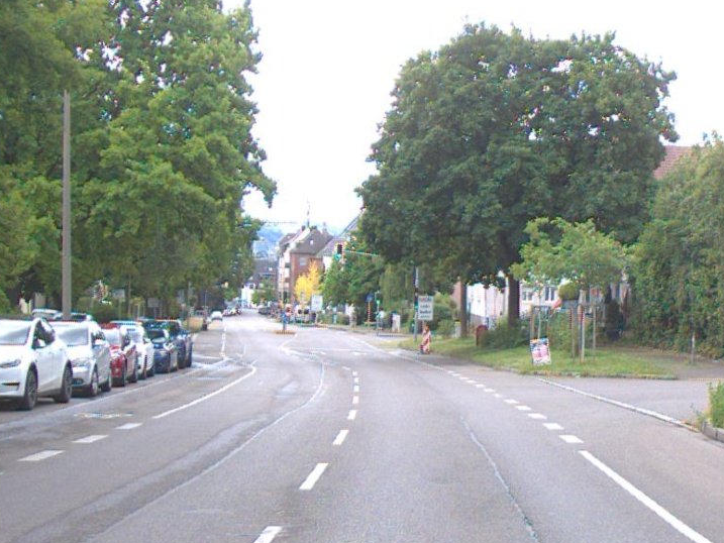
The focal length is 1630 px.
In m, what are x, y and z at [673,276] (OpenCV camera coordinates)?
(11.64, 0.16, 60.50)

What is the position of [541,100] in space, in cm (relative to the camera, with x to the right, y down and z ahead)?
(790, -716, 7137)

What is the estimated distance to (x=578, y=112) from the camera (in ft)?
232

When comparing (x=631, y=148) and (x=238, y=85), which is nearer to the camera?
(x=238, y=85)

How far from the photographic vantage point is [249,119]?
214ft

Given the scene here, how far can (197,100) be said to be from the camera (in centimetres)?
5887

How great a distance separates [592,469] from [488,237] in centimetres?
5108

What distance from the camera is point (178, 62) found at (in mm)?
59712

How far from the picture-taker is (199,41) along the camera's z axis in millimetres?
61949

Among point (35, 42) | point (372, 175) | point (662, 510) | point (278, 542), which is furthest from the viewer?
point (372, 175)

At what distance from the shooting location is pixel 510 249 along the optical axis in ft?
246

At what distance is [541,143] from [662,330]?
13814 mm

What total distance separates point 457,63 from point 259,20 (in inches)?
501

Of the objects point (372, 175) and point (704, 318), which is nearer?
point (704, 318)

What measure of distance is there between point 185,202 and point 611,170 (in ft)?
72.7

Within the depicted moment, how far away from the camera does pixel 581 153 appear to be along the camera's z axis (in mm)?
77013

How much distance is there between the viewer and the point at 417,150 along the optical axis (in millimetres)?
70632

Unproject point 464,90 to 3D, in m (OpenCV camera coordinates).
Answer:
(4.48, -7.47, 70.67)

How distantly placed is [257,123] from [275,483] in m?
50.0

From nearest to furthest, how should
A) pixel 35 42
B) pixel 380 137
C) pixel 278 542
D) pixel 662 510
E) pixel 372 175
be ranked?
1. pixel 278 542
2. pixel 662 510
3. pixel 35 42
4. pixel 372 175
5. pixel 380 137

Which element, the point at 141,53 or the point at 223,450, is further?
the point at 141,53

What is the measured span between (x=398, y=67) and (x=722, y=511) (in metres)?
63.3

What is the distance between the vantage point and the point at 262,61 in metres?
63.7
